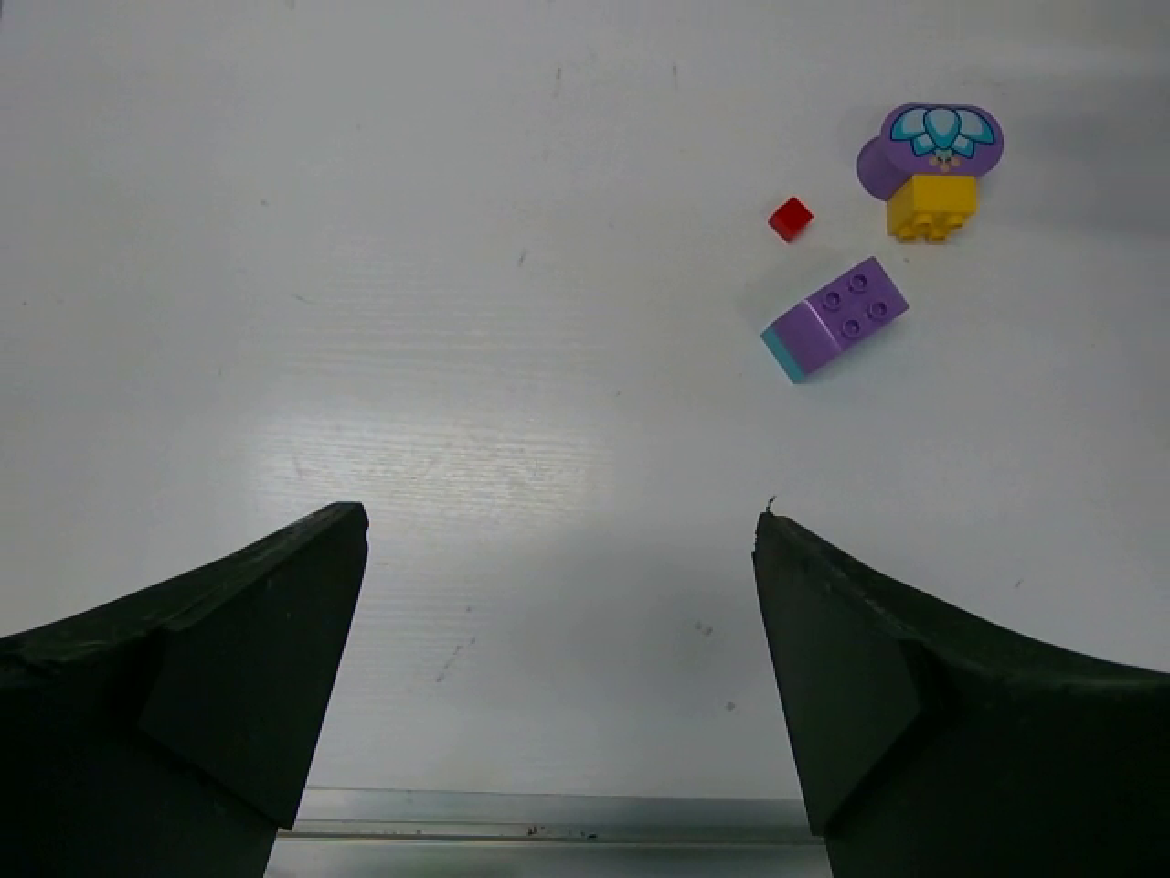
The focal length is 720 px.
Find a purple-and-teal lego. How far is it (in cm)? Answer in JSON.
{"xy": [854, 306], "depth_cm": 34.0}
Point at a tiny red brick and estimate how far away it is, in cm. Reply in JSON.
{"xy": [790, 218], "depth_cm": 37.3}
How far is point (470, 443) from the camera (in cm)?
36.6
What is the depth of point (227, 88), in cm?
38.3
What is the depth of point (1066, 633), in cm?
36.4
